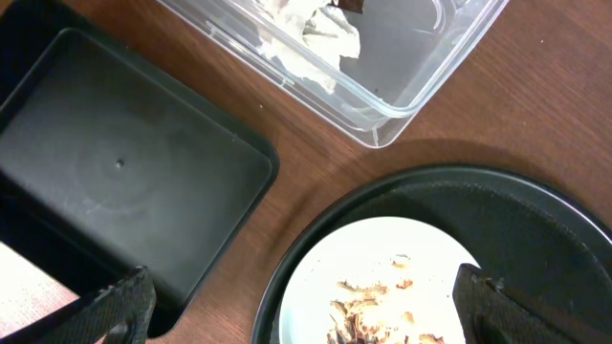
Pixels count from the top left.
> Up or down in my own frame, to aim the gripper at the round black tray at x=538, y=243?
down
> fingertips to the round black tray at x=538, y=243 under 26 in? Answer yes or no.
yes
